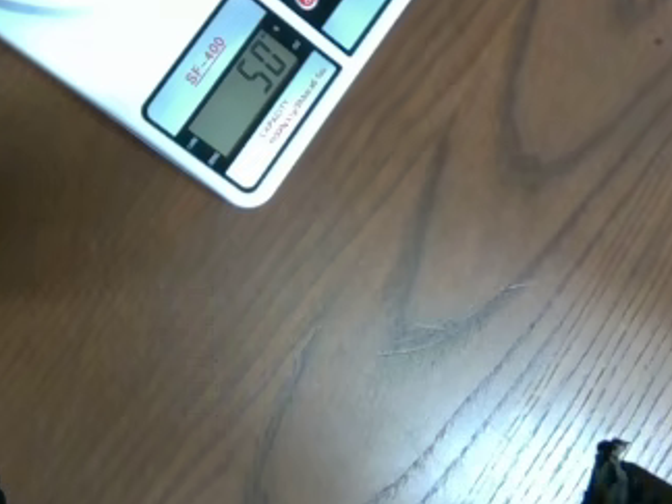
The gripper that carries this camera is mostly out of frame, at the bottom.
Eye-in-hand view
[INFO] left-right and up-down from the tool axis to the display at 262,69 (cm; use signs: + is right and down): [-1.4, -2.1]
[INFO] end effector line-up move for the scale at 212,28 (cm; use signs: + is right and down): [-3.4, -3.7]
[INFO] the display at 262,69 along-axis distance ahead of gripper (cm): 21.2
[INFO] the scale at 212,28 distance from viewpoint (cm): 27.1
